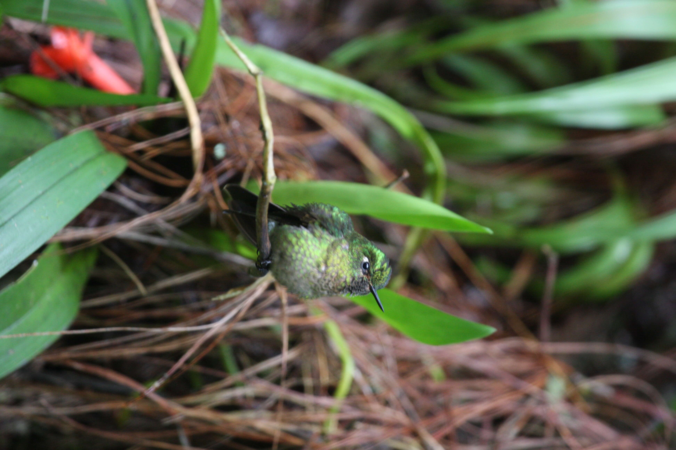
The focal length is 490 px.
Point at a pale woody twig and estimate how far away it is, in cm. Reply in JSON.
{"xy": [267, 154], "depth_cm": 18.0}
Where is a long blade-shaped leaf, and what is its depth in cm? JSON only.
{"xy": [376, 203], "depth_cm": 24.8}
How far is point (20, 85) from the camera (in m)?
0.27
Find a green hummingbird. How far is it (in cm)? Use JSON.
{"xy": [312, 248], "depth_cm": 19.1}
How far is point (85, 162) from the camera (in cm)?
26.0
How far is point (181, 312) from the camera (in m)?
0.33
